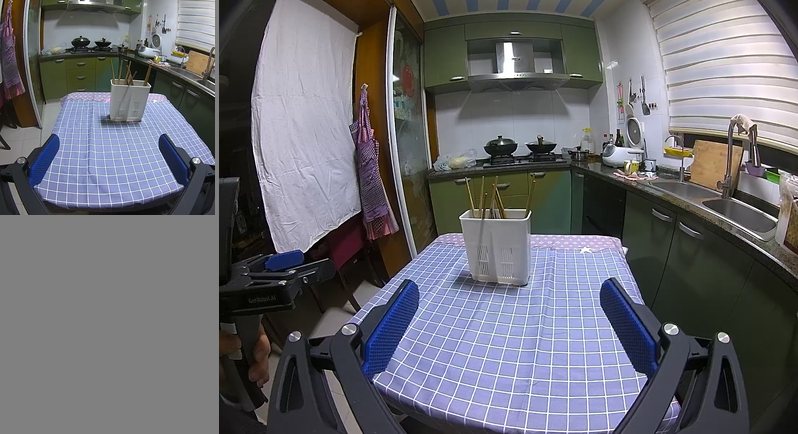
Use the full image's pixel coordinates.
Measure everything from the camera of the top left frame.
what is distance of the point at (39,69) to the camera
Somewhere near 61 in.

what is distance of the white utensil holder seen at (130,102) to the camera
Somewhere near 17 in.

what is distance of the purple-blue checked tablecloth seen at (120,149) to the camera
Somewhere near 14 in.

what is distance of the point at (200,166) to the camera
Somewhere near 2 in.

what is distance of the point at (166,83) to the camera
Somewhere near 42 in.

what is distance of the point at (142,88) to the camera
Somewhere near 16 in.

